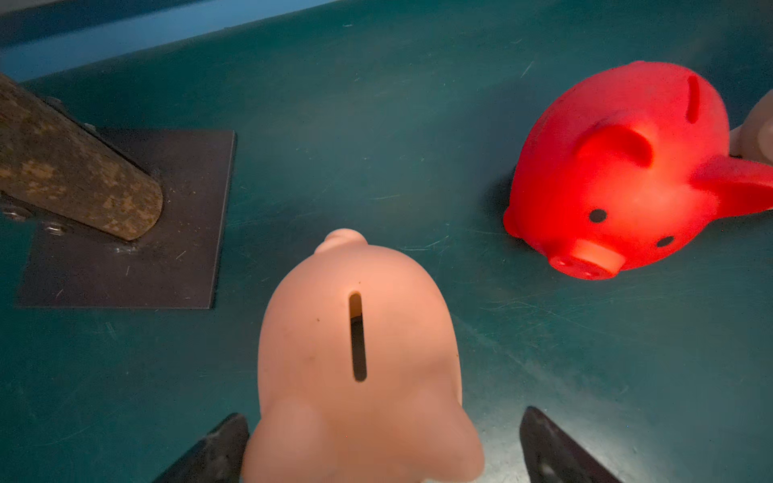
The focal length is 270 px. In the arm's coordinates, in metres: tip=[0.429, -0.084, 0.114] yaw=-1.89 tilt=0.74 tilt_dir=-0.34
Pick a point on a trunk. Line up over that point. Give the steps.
Trunk: at (75, 166)
Going straight down, the gripper lands at: (380, 369)
Offset right in the picture ~ -0.168 m
Offset up in the picture ~ 0.106 m
Picture right, in the arm's axes = (cos(yaw), sin(yaw)) = (cos(-1.89), sin(-1.89)) = (-0.314, -0.949)
Picture up, in the arm's axes = (-sin(yaw), cos(yaw)) = (0.949, -0.314)
Move = offset right * picture right + offset up * picture up = -0.168 * (-0.314, -0.949) + 0.106 * (0.949, -0.314) = (0.153, 0.126) m
New position = tip + move = (0.429, -0.084) + (0.153, 0.126) = (0.582, 0.042) m
Length of the move = sqrt(0.153**2 + 0.126**2) = 0.198 m
Lined up already (within 0.02 m)? 0.198 >= 0.02, so no
